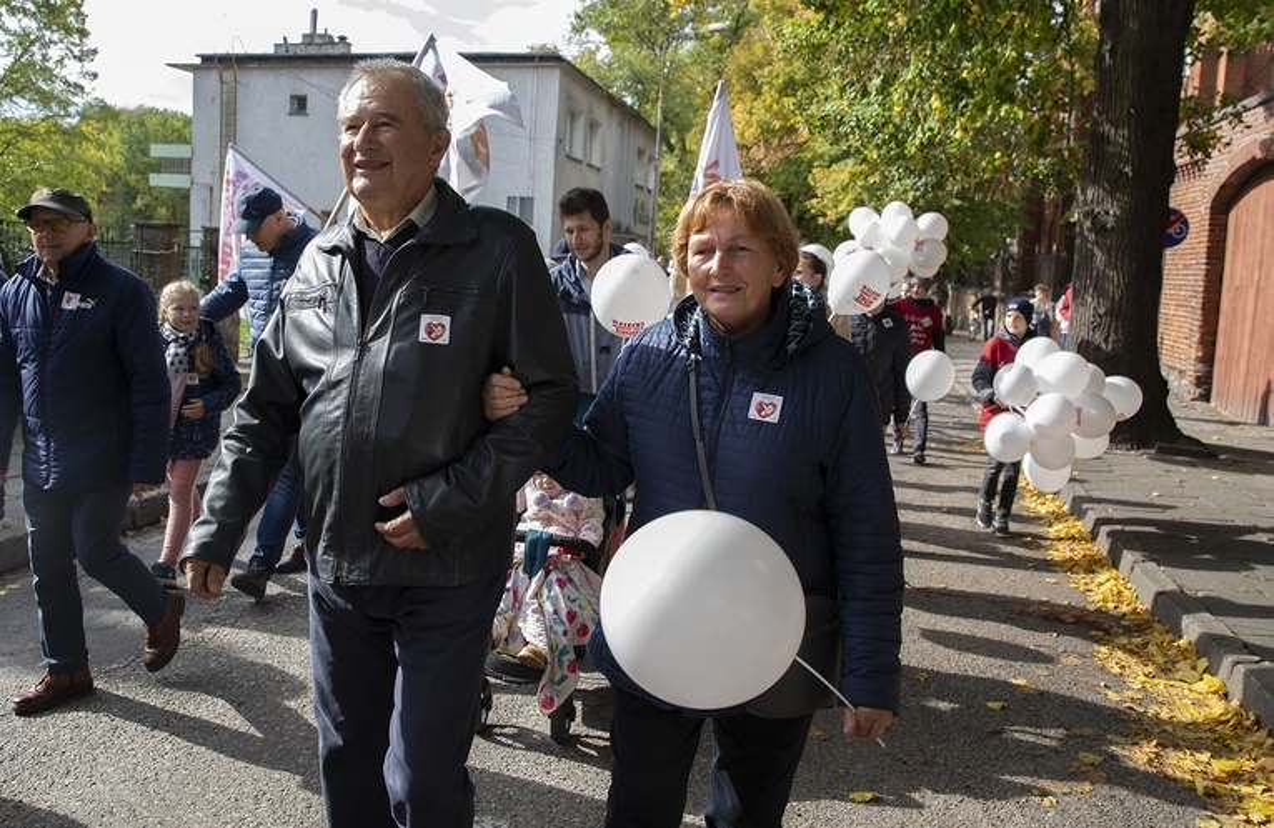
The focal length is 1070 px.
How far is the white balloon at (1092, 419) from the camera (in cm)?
677.3
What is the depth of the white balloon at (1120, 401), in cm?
749.6
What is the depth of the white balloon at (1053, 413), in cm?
668.4
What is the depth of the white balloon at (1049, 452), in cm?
686.3
